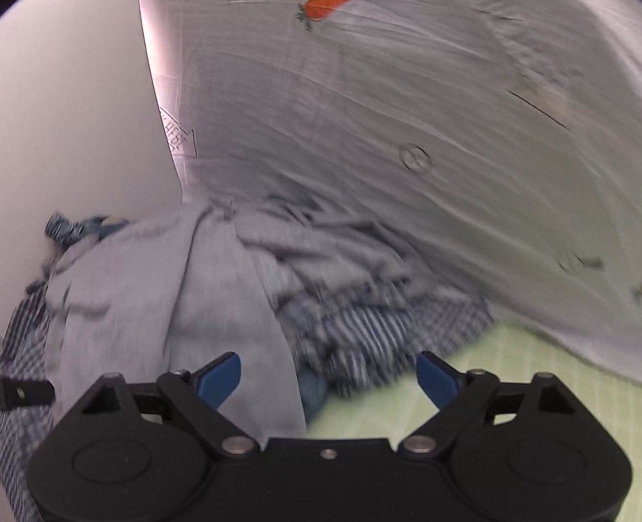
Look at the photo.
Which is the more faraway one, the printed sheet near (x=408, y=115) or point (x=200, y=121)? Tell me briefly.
Farther: point (x=200, y=121)

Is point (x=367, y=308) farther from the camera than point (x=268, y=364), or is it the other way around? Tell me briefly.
Point (x=367, y=308) is further.

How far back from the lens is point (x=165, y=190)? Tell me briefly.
Close to 44.7 cm.

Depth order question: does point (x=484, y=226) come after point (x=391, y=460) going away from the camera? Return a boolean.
True

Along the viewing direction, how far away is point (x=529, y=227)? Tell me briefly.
Roughly 23.1 cm from the viewpoint.

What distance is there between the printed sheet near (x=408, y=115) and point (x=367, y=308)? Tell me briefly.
roughly 16.7 cm

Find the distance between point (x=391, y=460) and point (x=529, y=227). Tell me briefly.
It's about 26.0 cm.

